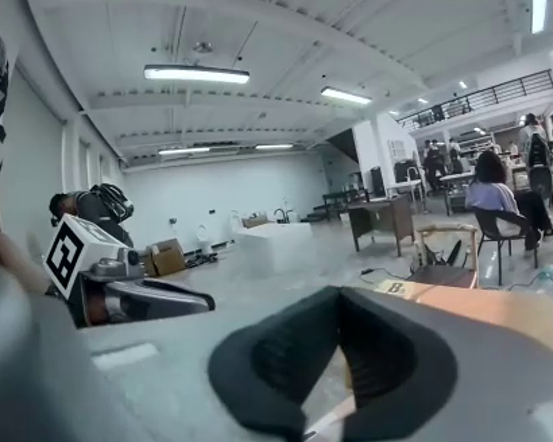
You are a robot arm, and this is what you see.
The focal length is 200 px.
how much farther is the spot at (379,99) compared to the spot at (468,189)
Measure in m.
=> ~2.58m.
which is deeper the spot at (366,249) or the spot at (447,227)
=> The spot at (366,249).
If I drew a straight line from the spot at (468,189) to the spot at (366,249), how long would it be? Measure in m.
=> ~1.89m.
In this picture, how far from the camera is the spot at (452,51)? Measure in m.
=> ~1.73m.
